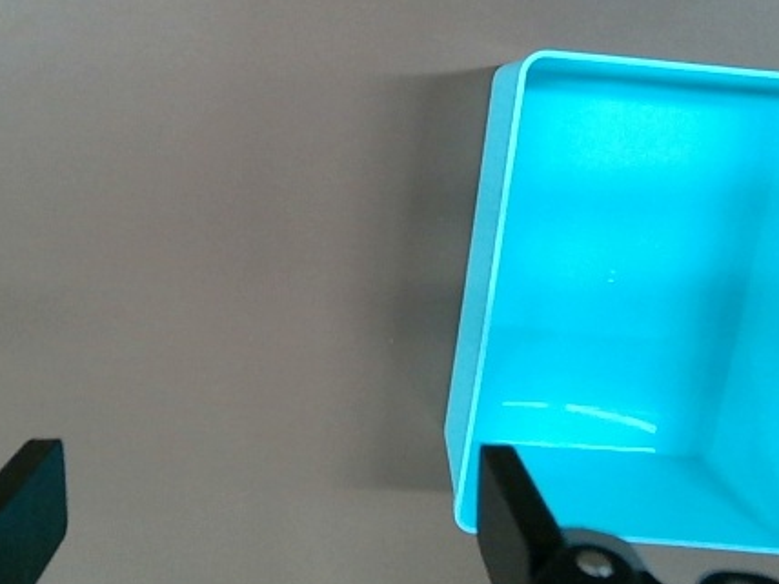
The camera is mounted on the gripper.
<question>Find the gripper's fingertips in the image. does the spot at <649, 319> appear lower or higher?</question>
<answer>higher</answer>
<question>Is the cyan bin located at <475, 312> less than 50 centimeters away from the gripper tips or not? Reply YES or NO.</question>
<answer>YES</answer>
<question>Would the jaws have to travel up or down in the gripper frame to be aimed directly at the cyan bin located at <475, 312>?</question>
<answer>down</answer>
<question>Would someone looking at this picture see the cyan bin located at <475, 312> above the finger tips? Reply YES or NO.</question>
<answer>YES</answer>
